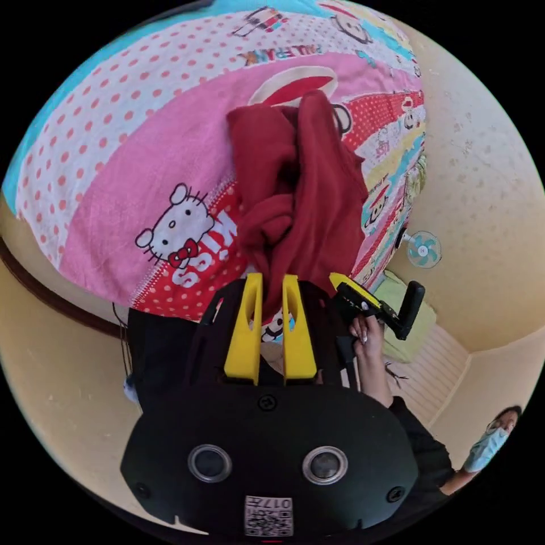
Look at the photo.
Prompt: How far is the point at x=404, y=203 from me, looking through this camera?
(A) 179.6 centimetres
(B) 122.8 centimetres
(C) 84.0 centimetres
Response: C

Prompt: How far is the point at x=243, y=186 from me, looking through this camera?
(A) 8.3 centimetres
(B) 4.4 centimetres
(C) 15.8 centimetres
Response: C

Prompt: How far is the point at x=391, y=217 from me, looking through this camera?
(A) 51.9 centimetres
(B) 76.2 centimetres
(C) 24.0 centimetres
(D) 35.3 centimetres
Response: B

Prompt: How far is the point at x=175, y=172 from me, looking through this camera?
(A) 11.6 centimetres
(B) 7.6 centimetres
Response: A

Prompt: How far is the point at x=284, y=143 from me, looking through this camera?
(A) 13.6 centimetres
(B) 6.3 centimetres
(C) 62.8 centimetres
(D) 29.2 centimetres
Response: A

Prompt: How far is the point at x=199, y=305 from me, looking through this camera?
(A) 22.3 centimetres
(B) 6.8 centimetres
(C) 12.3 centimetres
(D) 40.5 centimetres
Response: A

